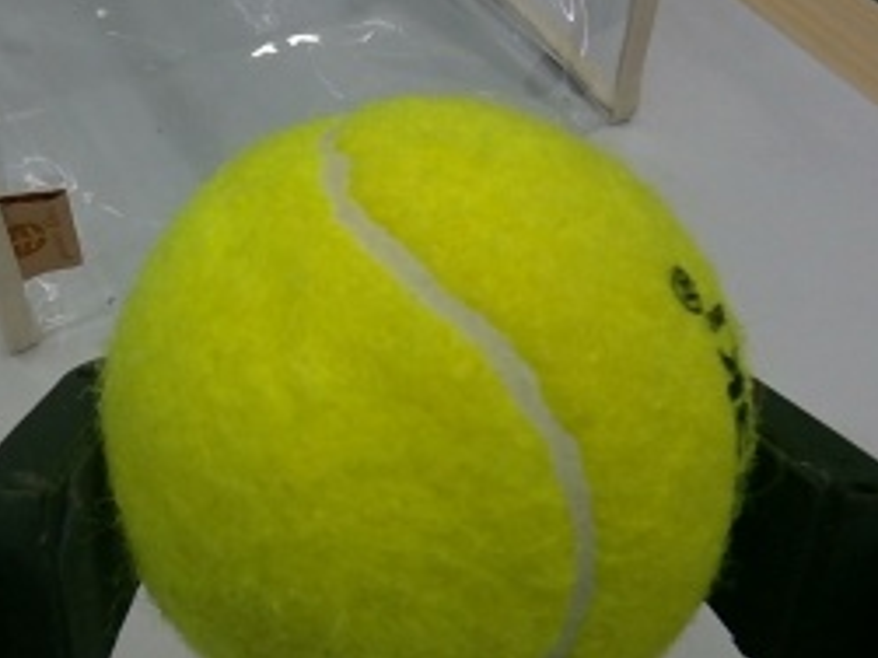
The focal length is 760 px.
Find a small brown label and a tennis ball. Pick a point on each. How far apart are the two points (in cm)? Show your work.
Small brown label: at (36, 211), depth: about 19.8 cm
Tennis ball: at (428, 400), depth: about 5.5 cm
Offset in the image plane: about 9.5 cm
Depth offset = 19.8 - 5.5 = 14.3 cm
Distance = sqrt(offset in the image plane^2 + depth offset^2) = sqrt(9.5^2 + 14.3^2) = 17.2 cm
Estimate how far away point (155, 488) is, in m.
0.061
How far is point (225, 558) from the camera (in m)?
0.058
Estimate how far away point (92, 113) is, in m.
0.294
